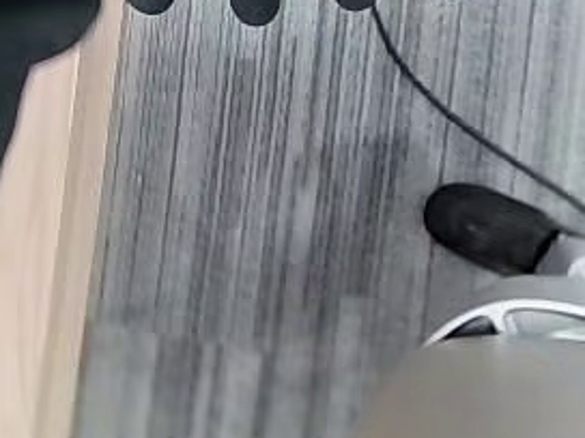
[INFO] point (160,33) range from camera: 0.670 m.
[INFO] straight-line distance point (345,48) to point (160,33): 0.189 m.
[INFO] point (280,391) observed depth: 0.665 m.
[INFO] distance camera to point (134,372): 0.692 m.
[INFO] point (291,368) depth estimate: 0.661 m.
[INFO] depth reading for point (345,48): 0.638 m.
